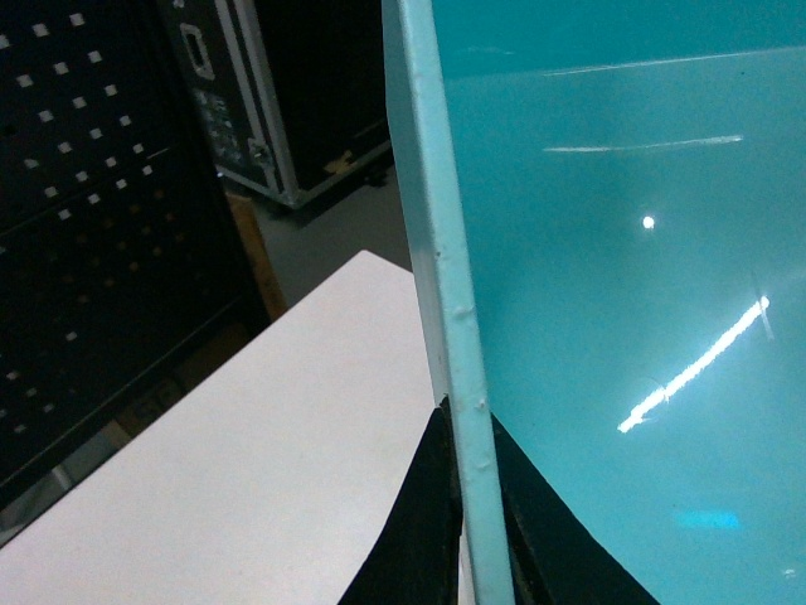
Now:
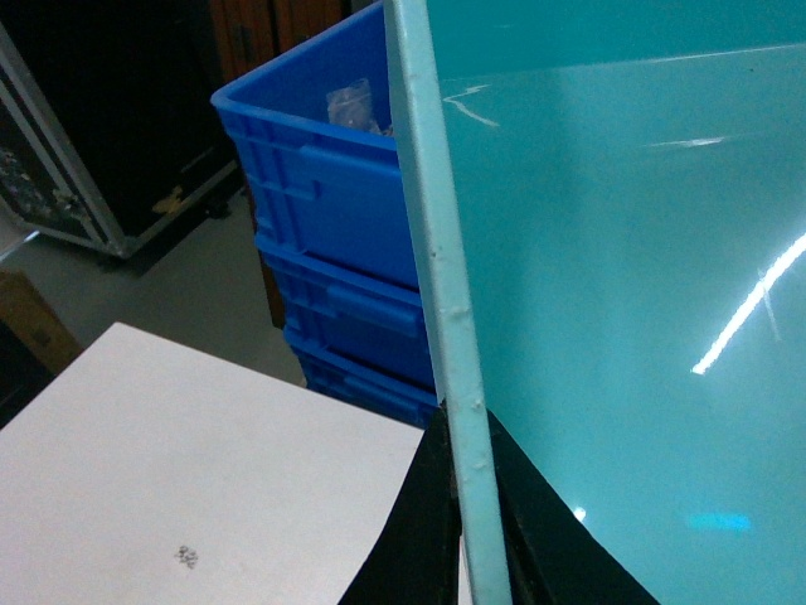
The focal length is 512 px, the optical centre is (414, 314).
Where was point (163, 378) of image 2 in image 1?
[406, 307]
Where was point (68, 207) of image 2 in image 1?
[258, 155]
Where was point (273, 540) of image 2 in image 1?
hidden
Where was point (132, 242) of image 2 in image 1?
[303, 195]
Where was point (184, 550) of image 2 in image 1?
hidden
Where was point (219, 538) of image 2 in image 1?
hidden
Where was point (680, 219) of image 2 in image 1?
out of view
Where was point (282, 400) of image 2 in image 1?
hidden
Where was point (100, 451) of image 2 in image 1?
[356, 358]
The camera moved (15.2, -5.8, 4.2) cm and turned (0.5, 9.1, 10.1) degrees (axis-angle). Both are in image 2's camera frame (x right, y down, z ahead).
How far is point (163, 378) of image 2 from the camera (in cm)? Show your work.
In image 1: (406, 307)
Lens distortion: small
With the camera's turn undone = (406, 307) rotated by (-0.5, -9.1, -10.1) degrees = (323, 320)
Disparity in x = 323 - 163 = 160 px
Pixels from centre = 323 - 414 = -91 px
Depth = (focal length * move right - pixels from centre * move ahead) / disparity = (512 * 15.2 - (-91) * 4.2) / 160 = (7782.4 - (-382.2)) / 160 = 8164.6 / 160 = 51.0 cm
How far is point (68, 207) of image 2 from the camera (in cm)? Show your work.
In image 1: (258, 155)
Lens distortion: small
With the camera's turn undone = (258, 155) rotated by (-0.5, -9.1, -10.1) degrees = (137, 188)
Disparity in x = 137 - 68 = 69 px
Pixels from centre = 137 - 414 = -277 px
Depth = (focal length * move right - pixels from centre * move ahead) / disparity = (512 * 15.2 - (-277) * 4.2) / 69 = (7782.4 - (-1163.4)) / 69 = 8945.8 / 69 = 129.6 cm
